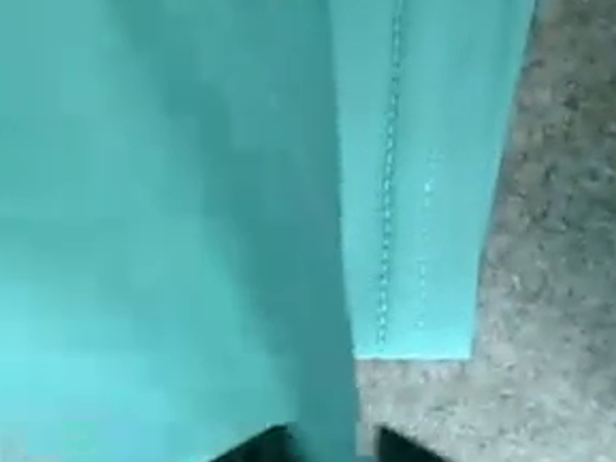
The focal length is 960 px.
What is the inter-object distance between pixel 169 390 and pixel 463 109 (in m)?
0.070

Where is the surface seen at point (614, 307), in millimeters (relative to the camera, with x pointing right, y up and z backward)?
(59, -15, -183)

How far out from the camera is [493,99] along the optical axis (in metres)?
0.168

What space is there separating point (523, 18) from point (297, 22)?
0.127 ft

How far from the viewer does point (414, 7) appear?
0.160 metres

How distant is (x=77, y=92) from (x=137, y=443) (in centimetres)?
6.3

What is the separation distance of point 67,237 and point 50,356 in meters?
0.022

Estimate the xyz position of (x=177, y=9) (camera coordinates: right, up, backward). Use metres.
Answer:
(-0.020, 0.034, -0.153)

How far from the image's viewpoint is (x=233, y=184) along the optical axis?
0.163 meters

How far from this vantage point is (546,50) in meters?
0.166

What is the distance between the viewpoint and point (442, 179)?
0.562 feet

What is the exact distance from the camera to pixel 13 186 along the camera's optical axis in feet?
0.528

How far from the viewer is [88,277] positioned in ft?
0.543

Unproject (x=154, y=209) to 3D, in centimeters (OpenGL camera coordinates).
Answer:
(-2.6, 0.4, -16.4)

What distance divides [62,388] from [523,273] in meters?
0.087

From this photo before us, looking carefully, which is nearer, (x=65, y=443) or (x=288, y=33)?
(x=288, y=33)

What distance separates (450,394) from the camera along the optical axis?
186mm

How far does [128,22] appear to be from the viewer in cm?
15.3

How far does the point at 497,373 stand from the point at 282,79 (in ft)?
0.236
